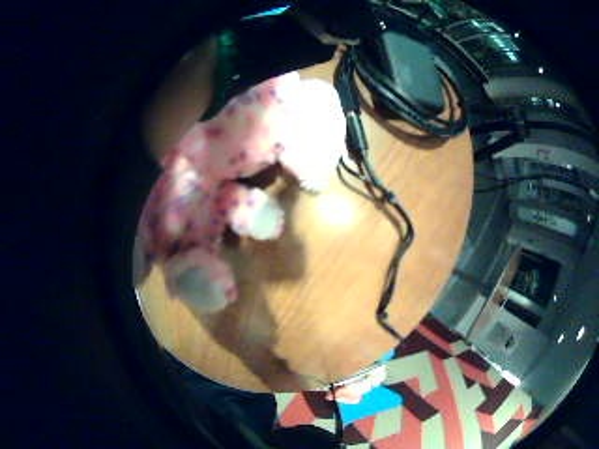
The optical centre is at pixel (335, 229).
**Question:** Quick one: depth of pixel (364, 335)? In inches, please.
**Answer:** 6.6 inches

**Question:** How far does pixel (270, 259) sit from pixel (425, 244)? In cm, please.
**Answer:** 16.9 centimetres

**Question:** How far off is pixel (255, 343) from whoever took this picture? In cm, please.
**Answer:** 13.3 centimetres

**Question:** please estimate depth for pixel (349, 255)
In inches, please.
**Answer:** 5.2 inches

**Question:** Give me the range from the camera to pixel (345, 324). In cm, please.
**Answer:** 15.3 centimetres

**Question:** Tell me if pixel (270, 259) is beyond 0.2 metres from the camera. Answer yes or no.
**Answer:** no

